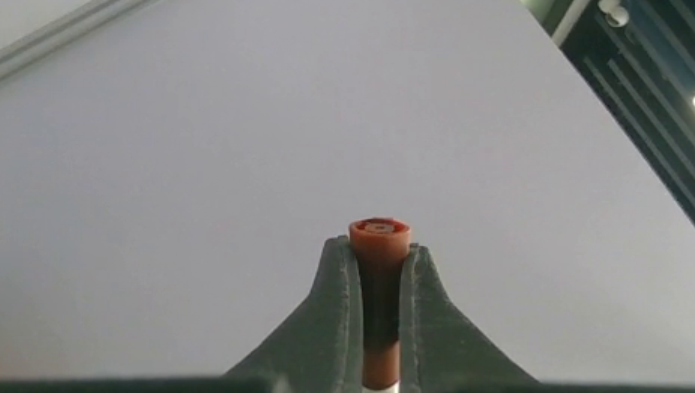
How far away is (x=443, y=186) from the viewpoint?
2.880ft

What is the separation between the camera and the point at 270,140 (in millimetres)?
909

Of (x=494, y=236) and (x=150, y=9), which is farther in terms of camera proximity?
(x=150, y=9)

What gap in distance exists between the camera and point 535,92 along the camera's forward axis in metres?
0.894

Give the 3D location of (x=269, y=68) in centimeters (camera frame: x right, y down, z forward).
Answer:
(-10.9, -18.4, 93.0)

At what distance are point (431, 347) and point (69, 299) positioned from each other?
878mm

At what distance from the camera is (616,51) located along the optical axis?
8.862 ft

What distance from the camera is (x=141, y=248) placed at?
2.905 ft

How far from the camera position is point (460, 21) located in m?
0.926

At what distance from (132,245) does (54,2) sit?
348mm

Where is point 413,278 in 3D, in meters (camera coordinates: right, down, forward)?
(0.012, 0.015, 0.117)

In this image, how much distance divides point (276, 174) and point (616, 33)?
2.229 metres

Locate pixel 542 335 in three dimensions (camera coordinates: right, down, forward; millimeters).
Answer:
(255, 181, 827)

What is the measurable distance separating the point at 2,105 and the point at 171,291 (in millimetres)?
358

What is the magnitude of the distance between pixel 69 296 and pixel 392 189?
446mm

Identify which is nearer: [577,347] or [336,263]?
[336,263]

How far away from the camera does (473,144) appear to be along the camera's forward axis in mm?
886

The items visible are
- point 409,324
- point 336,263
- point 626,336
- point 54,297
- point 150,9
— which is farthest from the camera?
point 150,9

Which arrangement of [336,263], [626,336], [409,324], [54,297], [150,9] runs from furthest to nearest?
[150,9] → [54,297] → [626,336] → [336,263] → [409,324]

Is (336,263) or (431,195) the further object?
(431,195)

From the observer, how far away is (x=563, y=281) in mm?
838

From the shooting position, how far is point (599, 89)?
295.5 centimetres

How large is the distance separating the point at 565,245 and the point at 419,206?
20.2 cm
